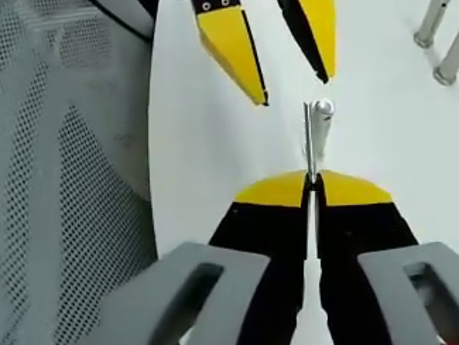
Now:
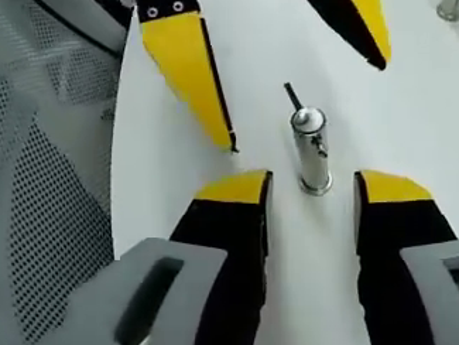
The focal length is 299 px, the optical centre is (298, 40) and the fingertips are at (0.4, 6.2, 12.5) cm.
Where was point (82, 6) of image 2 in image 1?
out of view
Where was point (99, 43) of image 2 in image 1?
[131, 28]
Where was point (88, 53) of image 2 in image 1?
[122, 35]
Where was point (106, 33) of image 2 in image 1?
[136, 18]
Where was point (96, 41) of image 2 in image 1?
[129, 26]
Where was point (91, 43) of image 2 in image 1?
[124, 26]
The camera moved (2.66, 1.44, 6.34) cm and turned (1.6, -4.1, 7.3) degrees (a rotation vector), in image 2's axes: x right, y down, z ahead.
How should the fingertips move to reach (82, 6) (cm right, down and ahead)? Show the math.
Match in image 1: out of view, so can't triangulate
Depth ≈ 22.8 cm
Right of the camera ≈ -20.4 cm
Down from the camera ≈ -3.2 cm
From the fingertips = (right, down, depth) − fingertips = (-20.4, -3.2, 22.8) − (0.4, 6.2, 12.5) = (-20.8, -9.4, 10.3) cm
Between the fingers? no
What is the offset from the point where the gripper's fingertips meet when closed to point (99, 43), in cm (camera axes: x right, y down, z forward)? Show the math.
Match in image 1: (131, 28)
Lens distortion: too large to triangulate
Depth ≈ 23.6 cm
Right of the camera ≈ -18.6 cm
Down from the camera ≈ 0.3 cm
From the fingertips = (right, down, depth) − fingertips = (-18.6, 0.3, 23.6) − (0.4, 6.2, 12.5) = (-19.0, -5.9, 11.1) cm
Between the fingers? no
